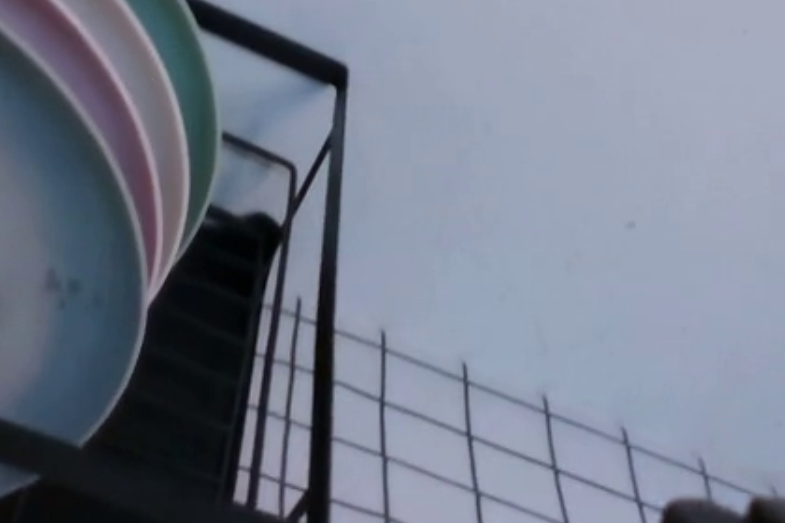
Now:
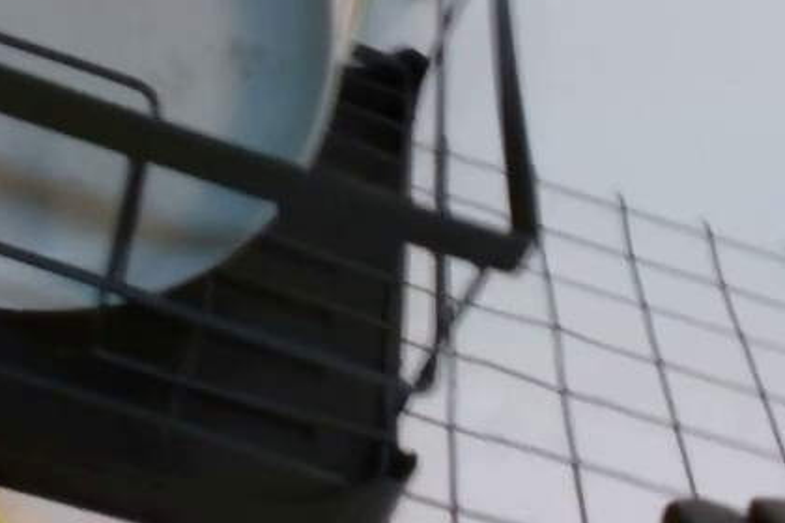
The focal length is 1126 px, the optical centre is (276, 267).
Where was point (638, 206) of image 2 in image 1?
[480, 378]
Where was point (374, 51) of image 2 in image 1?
[228, 214]
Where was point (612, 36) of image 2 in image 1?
[458, 221]
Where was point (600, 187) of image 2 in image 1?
[445, 356]
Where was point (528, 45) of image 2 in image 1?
[378, 223]
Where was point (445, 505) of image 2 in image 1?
out of view
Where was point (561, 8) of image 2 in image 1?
[411, 192]
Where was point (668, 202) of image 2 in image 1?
[509, 377]
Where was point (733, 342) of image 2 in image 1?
out of view
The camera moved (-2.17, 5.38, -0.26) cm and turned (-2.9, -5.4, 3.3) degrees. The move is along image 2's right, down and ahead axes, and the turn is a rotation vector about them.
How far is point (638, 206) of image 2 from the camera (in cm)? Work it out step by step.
Match in image 1: (480, 378)
Lens distortion: small
Corrected for the turn = (480, 378) rotated by (2.9, 5.4, -3.3) degrees = (595, 307)
Disparity in y = 307 - 206 = 101 px
Pixels from centre = 307 - 267 = 40 px
Depth = (focal length * move down - pixels from centre * move ahead) / disparity = (1126 * 5.38 - 40 * (-0.26)) / 101 = (6057.88 - (-10.4)) / 101 = 6068.28 / 101 = 60.1 cm
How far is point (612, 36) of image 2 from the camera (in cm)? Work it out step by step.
Match in image 1: (458, 221)
Lens distortion: small
Corrected for the turn = (458, 221) rotated by (2.9, 5.4, -3.3) degrees = (565, 148)
Disparity in y = 148 - 36 = 112 px
Pixels from centre = 148 - 267 = -119 px
Depth = (focal length * move down - pixels from centre * move ahead) / disparity = (1126 * 5.38 - (-119) * (-0.26)) / 112 = (6057.88 - 30.94) / 112 = 6026.94 / 112 = 53.8 cm
